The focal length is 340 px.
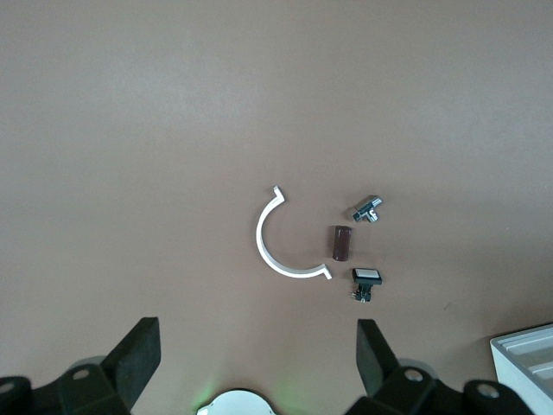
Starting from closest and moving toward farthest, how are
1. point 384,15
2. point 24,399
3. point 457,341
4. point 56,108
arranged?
point 24,399 → point 384,15 → point 56,108 → point 457,341

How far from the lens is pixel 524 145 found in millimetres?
585

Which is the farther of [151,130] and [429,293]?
[429,293]

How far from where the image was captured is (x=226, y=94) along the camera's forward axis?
58.2cm

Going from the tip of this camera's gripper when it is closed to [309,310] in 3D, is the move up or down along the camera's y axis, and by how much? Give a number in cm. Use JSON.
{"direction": "down", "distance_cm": 13.6}

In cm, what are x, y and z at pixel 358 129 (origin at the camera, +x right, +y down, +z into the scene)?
(13.9, -14.4, 58.8)

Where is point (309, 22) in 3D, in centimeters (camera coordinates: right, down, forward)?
(5.1, -31.3, 55.4)

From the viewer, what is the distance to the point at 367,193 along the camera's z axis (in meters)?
0.612

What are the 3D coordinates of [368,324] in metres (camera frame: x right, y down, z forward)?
(0.038, 0.048, 0.142)

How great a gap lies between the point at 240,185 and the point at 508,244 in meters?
0.514

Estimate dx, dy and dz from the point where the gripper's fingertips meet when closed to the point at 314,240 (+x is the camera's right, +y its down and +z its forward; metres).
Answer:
(0.078, -0.006, 0.470)

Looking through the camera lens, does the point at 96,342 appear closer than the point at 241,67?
No

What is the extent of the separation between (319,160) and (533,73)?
385mm

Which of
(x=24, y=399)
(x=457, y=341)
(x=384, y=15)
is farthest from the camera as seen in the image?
(x=457, y=341)

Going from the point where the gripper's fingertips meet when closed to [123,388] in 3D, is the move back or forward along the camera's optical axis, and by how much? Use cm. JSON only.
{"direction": "back", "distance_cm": 4.5}

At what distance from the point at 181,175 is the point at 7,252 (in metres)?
0.392

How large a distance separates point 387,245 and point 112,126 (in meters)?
0.550

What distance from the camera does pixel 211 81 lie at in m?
0.578

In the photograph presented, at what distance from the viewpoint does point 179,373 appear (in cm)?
70.7

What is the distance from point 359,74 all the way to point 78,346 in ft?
2.544

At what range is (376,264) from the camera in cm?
64.1

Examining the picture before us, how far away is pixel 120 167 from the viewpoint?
616mm

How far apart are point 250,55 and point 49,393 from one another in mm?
564

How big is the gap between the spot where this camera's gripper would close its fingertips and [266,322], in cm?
53.5

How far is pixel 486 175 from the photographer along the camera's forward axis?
59.8cm

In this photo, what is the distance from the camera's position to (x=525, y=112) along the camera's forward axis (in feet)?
1.879
